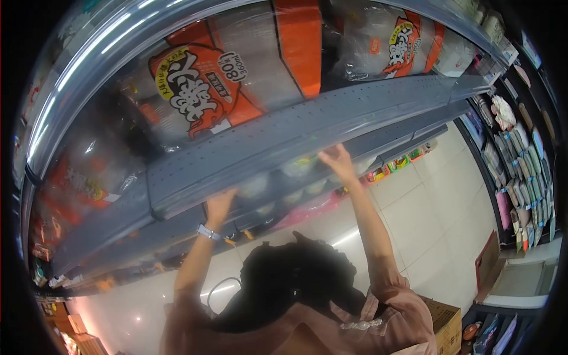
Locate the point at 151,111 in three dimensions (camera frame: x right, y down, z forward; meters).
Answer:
(-0.214, -0.115, 0.204)

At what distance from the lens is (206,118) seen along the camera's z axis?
25.8 centimetres

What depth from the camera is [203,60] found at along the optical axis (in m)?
0.18

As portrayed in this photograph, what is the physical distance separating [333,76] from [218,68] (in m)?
0.27

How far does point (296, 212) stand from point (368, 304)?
0.96 metres

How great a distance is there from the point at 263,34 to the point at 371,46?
0.720 feet

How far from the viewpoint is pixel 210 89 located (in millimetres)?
219

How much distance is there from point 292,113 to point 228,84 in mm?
146

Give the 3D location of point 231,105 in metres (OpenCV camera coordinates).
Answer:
(-0.092, -0.126, 0.257)

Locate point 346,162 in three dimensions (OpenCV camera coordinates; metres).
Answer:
(0.146, -0.061, 0.458)

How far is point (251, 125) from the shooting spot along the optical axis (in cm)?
32.8

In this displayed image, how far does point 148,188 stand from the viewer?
29.4 cm

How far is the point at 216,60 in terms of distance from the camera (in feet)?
0.61

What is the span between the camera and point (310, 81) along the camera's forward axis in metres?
0.27

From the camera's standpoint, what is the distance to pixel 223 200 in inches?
16.52

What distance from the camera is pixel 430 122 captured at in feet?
2.40

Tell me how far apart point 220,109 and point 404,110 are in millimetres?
405
